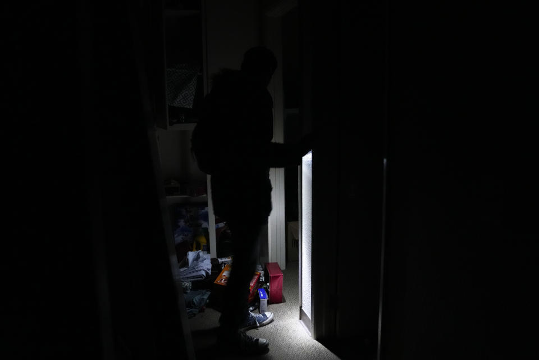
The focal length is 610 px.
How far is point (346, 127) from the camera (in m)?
3.32
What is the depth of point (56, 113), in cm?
186.0
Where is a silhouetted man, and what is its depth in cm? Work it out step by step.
Location: (243, 179)
Opposite edges: (241, 352), (250, 49)
Apparent size = √((250 - 241)² + (352 - 49)²) = 303 px
Real size ≈ 153.5 cm
Distance = focal length · real size / apparent size = 610 · 153.5 / 303 = 309.0 cm
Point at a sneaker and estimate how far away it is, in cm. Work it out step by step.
Location: (243, 345)
Opposite edges: (218, 343), (269, 346)
Apparent size = √((269 - 218)² + (346 - 343)²) = 51 px
Real size ≈ 28.8 cm
Distance = focal length · real size / apparent size = 610 · 28.8 / 51 = 344.5 cm
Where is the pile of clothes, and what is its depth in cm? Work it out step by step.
Location: (196, 266)
Opposite edges: (182, 280), (209, 253)
Apparent size = √((209 - 182)² + (280 - 253)²) = 38 px
Real size ≈ 26.0 cm
Distance = focal length · real size / apparent size = 610 · 26.0 / 38 = 417.4 cm
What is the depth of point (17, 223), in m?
1.85
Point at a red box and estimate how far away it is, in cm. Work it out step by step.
Location: (274, 282)
Opposite edges: (273, 262), (276, 303)
Apparent size = √((276 - 273)² + (303 - 262)²) = 41 px
Real size ≈ 27.0 cm
Distance = focal length · real size / apparent size = 610 · 27.0 / 41 = 401.7 cm
